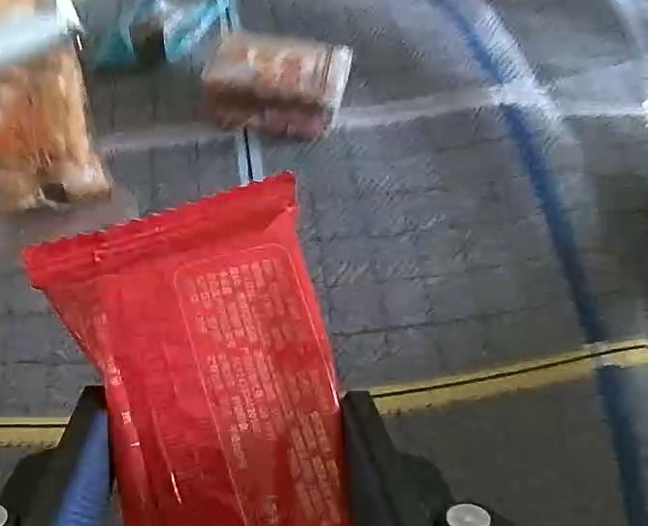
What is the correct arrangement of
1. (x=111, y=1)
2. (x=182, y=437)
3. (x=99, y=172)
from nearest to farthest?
(x=182, y=437)
(x=99, y=172)
(x=111, y=1)

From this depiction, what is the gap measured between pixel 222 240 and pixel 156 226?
15mm

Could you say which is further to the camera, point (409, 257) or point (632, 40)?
point (632, 40)

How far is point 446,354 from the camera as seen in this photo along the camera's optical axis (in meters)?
0.183

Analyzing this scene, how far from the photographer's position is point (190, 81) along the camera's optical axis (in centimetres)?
23.4

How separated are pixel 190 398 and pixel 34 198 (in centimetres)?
11.9

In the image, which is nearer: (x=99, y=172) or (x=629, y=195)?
(x=99, y=172)

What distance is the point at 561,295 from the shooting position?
7.67 inches

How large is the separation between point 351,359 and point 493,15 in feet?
0.617

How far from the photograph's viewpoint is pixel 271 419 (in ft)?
0.370

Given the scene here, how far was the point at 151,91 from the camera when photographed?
0.230m

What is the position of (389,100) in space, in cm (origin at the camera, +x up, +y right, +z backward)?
(6.5, 2.7, -23.3)

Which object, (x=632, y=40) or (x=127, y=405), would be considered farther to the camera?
(x=632, y=40)

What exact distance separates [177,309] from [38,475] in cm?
4.7

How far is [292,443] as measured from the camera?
111 mm

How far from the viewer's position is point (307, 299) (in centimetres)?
12.4

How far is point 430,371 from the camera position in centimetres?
18.0

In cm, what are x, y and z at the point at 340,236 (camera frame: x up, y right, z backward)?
(0.9, 0.6, -20.2)

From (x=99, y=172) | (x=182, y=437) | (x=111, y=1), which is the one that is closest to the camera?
(x=182, y=437)

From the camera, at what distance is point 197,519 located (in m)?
0.104

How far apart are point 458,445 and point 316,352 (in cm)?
7.4

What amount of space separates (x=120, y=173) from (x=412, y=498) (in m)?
0.167

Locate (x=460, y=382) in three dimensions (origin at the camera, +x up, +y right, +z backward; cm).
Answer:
(-3.6, 4.3, -17.9)
